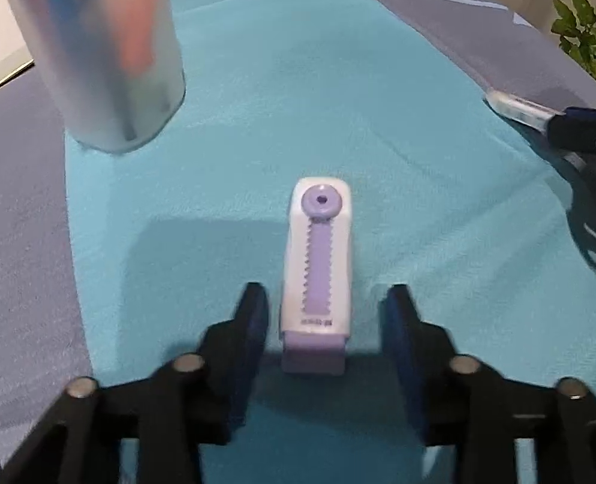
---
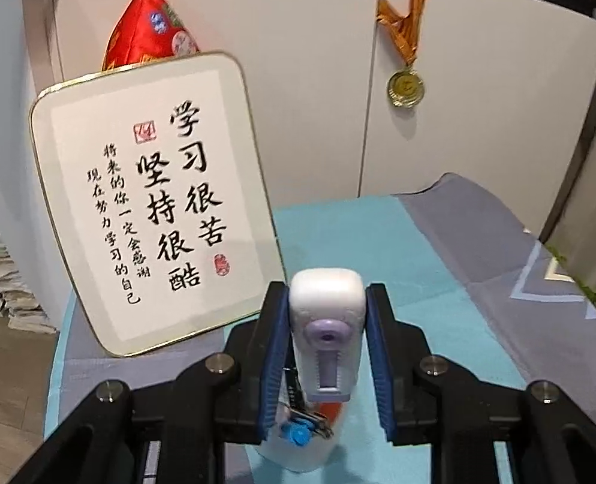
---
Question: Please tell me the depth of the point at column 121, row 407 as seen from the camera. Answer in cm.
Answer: 6.6 cm

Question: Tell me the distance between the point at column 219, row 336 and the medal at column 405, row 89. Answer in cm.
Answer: 46.8 cm

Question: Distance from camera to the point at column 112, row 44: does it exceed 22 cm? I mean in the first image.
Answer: No

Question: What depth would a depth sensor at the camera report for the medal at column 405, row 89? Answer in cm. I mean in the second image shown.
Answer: 54.3 cm

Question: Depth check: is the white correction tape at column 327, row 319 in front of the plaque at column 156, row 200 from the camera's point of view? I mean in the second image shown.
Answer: Yes

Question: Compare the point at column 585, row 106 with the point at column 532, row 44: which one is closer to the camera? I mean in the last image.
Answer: The point at column 532, row 44

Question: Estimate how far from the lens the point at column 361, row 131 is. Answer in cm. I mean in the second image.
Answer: 60.6 cm

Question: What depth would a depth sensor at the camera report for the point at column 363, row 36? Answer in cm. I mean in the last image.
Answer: 49.5 cm

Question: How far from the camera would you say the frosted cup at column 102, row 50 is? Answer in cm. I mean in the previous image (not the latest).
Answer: 12.0 cm

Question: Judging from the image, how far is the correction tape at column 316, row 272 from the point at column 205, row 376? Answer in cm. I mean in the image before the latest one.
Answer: 5.8 cm

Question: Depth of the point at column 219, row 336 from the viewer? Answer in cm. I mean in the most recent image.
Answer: 33.2 cm

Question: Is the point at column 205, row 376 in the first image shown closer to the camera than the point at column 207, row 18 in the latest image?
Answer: Yes

